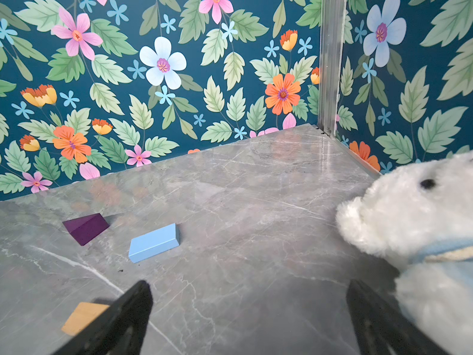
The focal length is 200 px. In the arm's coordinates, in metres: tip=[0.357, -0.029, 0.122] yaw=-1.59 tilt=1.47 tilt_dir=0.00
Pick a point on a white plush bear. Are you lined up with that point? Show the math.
White plush bear: pixel (433, 212)
Going straight down, the gripper lands: below the image
Offset right in the image: about 0.119 m
Offset up in the image: about 0.046 m
Image right, in the arm's axes = (cos(yaw), sin(yaw)) = (cos(-1.59), sin(-1.59)) = (-0.019, -1.000)
Image up, in the arm's axes = (-sin(yaw), cos(yaw)) = (1.000, -0.019)
Move = offset right * image right + offset up * image up = 0.119 * (-0.019, -1.000) + 0.046 * (1.000, -0.019) = (0.044, -0.120) m
Target = tip + move = (0.357, -0.029) + (0.044, -0.120) = (0.401, -0.149) m
Distance to move = sqrt(0.044^2 + (-0.120)^2) = 0.128 m
Lined up (within 0.02 m)? 0.128 >= 0.02, so no
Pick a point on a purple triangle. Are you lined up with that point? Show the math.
Purple triangle: pixel (86, 227)
Going straight down, the gripper lands: below the image
Offset right in the image: about -0.253 m
Offset up in the image: about 0.166 m
Image right, in the arm's axes = (cos(yaw), sin(yaw)) = (cos(-1.59), sin(-1.59)) = (-0.019, -1.000)
Image up, in the arm's axes = (-sin(yaw), cos(yaw)) = (1.000, -0.019)
Move = offset right * image right + offset up * image up = -0.253 * (-0.019, -1.000) + 0.166 * (1.000, -0.019) = (0.171, 0.250) m
Target = tip + move = (0.357, -0.029) + (0.171, 0.250) = (0.528, 0.221) m
Distance to move = sqrt(0.171^2 + 0.250^2) = 0.303 m
Lined up (within 0.02 m)? 0.303 >= 0.02, so no
